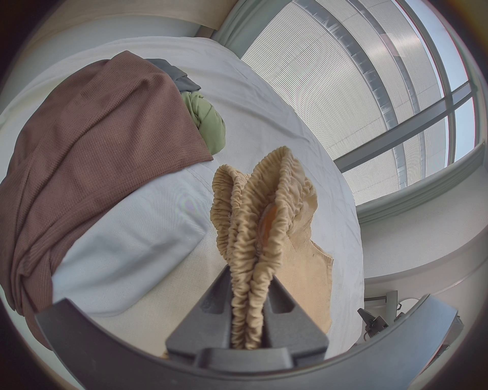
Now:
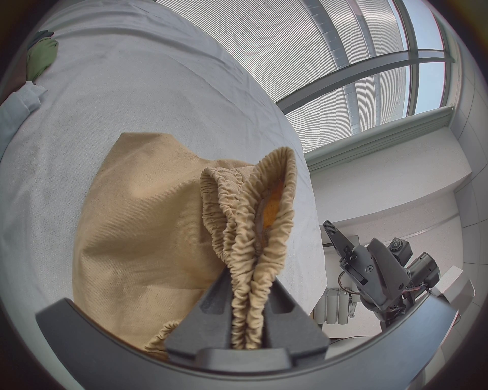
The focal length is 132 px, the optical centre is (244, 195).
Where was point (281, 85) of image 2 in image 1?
[340, 146]
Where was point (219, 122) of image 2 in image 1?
[319, 207]
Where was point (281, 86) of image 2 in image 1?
[340, 147]
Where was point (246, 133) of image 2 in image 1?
[329, 211]
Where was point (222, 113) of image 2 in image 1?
[319, 198]
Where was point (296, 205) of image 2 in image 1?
[353, 262]
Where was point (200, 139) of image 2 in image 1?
[316, 224]
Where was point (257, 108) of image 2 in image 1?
[330, 180]
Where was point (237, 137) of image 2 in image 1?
[327, 216]
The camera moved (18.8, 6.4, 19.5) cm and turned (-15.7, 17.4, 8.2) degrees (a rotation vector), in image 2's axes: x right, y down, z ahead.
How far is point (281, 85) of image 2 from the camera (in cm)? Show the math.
In image 1: (340, 146)
Lens distortion: too large to triangulate
Depth by eye: about 91.8 cm
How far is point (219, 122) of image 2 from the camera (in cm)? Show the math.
In image 1: (319, 207)
Lens distortion: too large to triangulate
Depth by eye: about 29.5 cm
